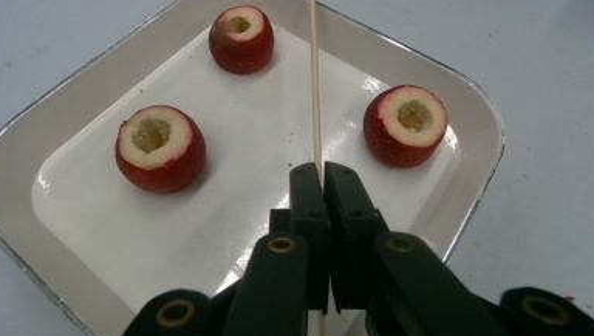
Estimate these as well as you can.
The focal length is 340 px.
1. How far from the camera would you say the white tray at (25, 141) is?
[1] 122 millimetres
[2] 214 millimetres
1
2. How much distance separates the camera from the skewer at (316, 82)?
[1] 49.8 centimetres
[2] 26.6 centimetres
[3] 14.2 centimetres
3
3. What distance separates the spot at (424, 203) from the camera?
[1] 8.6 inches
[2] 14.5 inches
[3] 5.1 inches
3
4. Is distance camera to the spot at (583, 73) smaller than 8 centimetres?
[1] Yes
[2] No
2
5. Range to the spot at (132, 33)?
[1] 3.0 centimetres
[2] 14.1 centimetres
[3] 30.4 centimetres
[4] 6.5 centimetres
2
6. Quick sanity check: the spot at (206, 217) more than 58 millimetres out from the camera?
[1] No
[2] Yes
2
